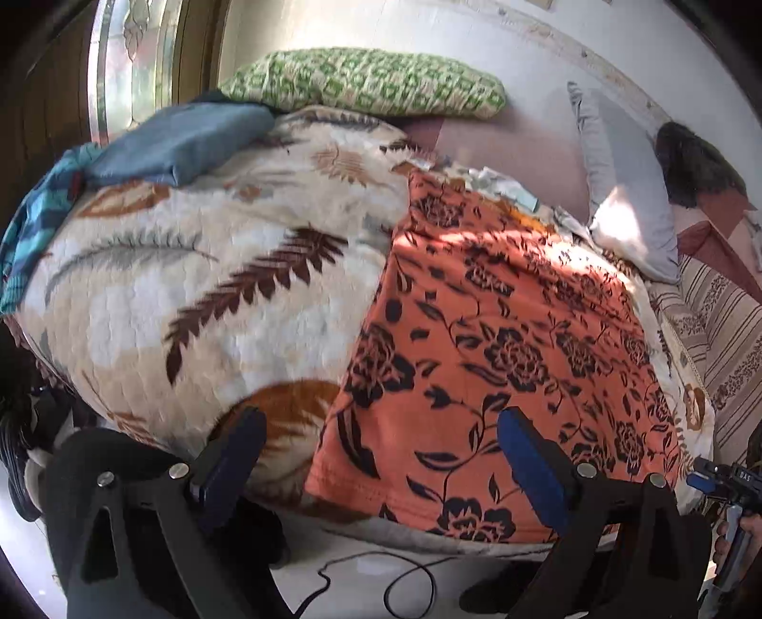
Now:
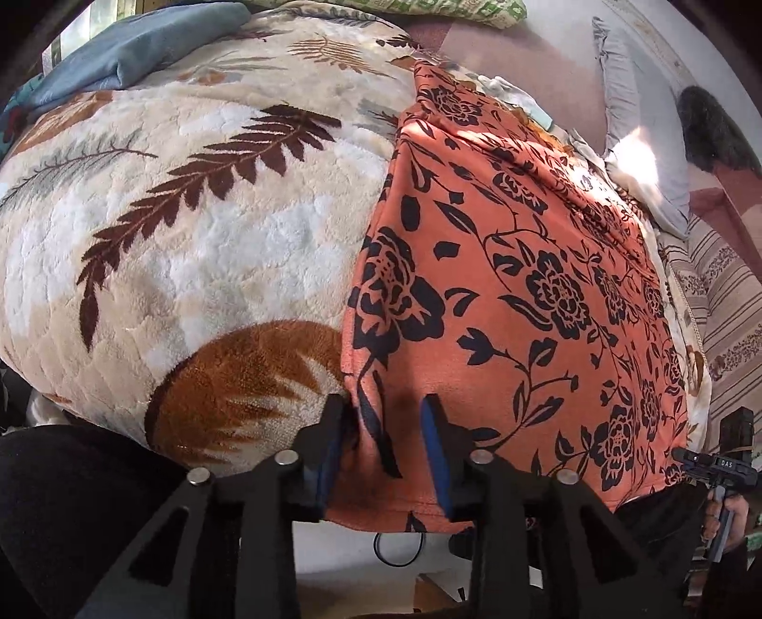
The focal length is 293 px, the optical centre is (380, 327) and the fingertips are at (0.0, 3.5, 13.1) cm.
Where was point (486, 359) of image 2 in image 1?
[445, 406]
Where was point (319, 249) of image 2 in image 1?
[332, 335]
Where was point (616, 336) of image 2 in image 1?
[580, 387]
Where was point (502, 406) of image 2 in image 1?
[459, 438]
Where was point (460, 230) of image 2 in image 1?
[431, 320]
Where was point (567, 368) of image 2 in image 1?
[521, 414]
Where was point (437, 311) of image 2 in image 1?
[410, 374]
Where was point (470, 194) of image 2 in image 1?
[442, 291]
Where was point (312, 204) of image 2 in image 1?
[328, 305]
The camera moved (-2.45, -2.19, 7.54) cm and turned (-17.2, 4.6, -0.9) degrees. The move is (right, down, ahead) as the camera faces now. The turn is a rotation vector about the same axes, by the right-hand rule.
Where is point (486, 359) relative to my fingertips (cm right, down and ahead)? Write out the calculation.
Same point in image 1: (445, 406)
Lens distortion: small
Corrected for the turn = (445, 406) rotated by (17.2, -4.6, 0.9) degrees = (418, 316)
Shift in x = 418 - 486 = -68 px
Pixels from centre = 418 - 380 = 38 px
Depth = (focal length * move right - pixels from centre * move ahead) / shift = (293 * (-2.45) - 38 * 7.54) / (-68) = (-717.85 - 286.52) / (-68) = -1004.37 / (-68) = 14.8 cm
Right of the camera ~ 5.7 cm
Down from the camera ~ 1.7 cm
From the fingertips = (right, down, depth) - fingertips = (5.7, 1.7, 14.8) - (0.0, 3.5, 13.1) = (5.7, -1.8, 1.7) cm
Between the fingers? no
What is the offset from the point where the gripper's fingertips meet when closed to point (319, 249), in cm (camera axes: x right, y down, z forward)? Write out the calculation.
Same point in image 1: (332, 335)
Lens distortion: too large to triangulate
Estimated depth ~ 14.1 cm
Right of the camera ~ -3.0 cm
Down from the camera ~ -4.0 cm
From the fingertips = (right, down, depth) - fingertips = (-3.0, -4.0, 14.1) - (0.0, 3.5, 13.1) = (-3.0, -7.5, 1.0) cm
Between the fingers? no
